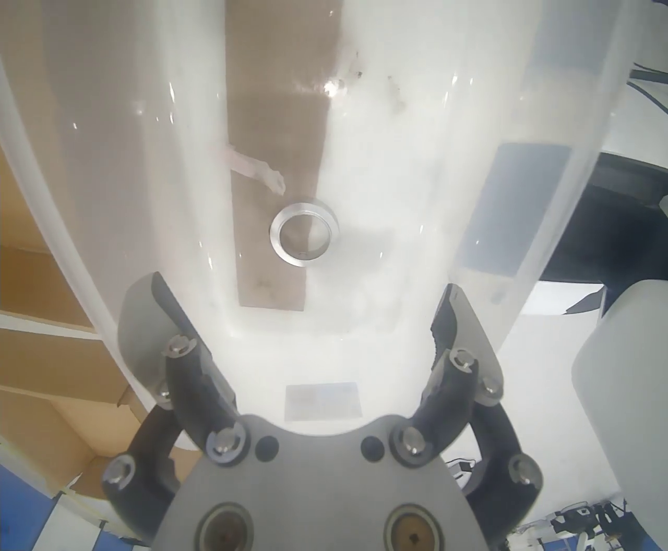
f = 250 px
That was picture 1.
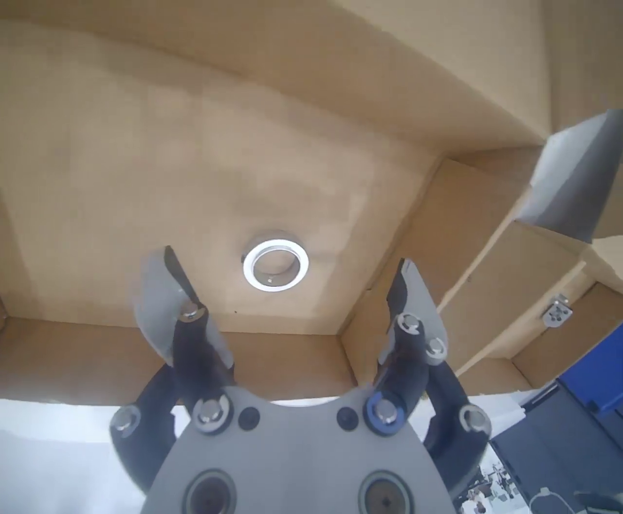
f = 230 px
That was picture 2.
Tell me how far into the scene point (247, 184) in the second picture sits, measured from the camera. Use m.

approximately 0.152 m

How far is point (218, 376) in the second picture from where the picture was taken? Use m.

approximately 0.068 m

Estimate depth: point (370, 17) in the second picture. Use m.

approximately 0.068 m

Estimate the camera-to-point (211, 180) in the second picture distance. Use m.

approximately 0.146 m

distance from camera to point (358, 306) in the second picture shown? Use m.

approximately 0.235 m

